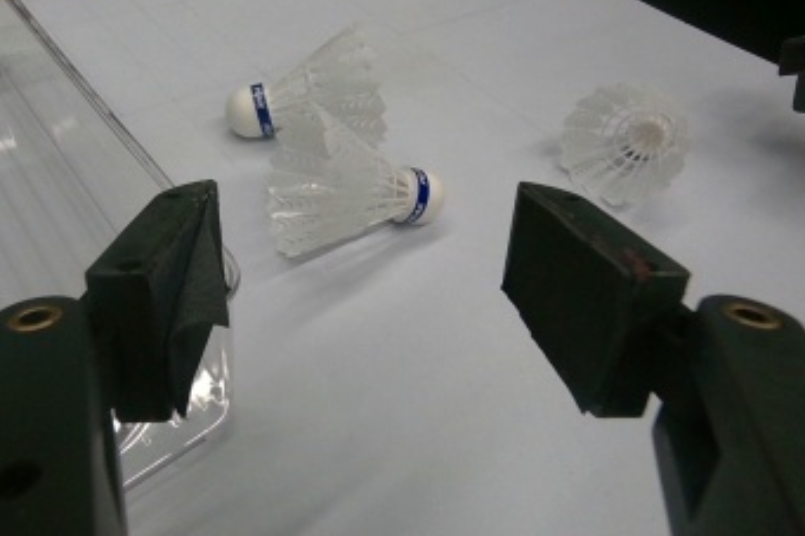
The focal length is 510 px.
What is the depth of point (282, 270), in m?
0.219
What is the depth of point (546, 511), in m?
0.170
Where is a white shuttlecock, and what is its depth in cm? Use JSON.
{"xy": [626, 128], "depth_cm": 30.5}
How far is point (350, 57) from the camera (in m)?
0.243
